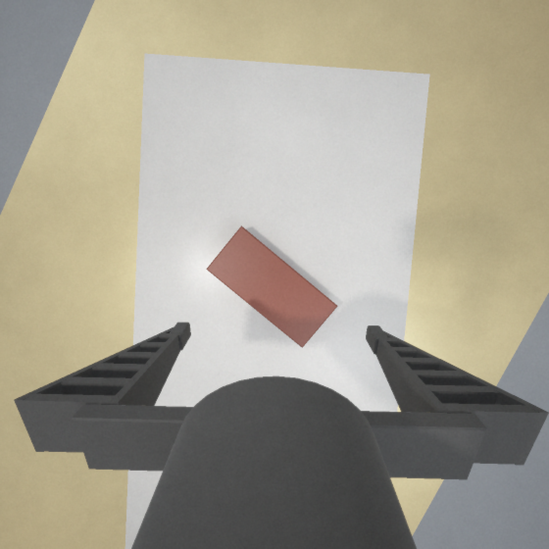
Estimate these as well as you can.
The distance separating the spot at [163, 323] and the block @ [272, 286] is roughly 12.4 cm.
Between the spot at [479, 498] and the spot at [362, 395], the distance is 120.9 cm.
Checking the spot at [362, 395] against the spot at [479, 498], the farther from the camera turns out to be the spot at [479, 498].
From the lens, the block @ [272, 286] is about 24.0 cm away.
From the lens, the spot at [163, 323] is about 26.9 cm away.
